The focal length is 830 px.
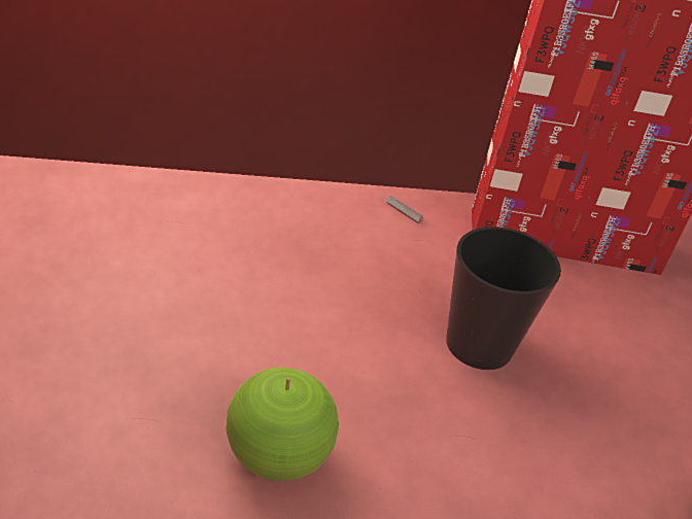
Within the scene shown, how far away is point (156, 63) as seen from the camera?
0.972 metres

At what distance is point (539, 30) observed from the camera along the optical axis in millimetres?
679

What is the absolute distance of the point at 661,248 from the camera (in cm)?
79.8

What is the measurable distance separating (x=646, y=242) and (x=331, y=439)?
0.404 metres

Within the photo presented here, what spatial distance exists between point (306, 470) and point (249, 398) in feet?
0.198

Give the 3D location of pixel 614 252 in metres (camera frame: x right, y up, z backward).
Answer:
(0.256, 0.006, -0.807)

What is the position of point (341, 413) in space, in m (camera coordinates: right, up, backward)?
(-0.004, -0.116, -0.628)

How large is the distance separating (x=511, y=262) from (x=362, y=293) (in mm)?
133

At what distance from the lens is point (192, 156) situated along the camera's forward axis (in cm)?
105.6

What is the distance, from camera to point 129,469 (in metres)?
0.564

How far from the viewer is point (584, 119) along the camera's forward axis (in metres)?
0.724

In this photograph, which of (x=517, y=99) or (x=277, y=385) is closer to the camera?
(x=277, y=385)

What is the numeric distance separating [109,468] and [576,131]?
473 millimetres

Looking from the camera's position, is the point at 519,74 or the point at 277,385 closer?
the point at 277,385

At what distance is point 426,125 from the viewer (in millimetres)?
1047

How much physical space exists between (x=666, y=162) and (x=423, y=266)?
0.231m

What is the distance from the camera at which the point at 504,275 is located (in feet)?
2.287

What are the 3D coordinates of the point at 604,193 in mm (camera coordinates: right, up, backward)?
(235, 60, -767)

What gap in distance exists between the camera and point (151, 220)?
30.53 inches

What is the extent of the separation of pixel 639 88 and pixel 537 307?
0.700 ft
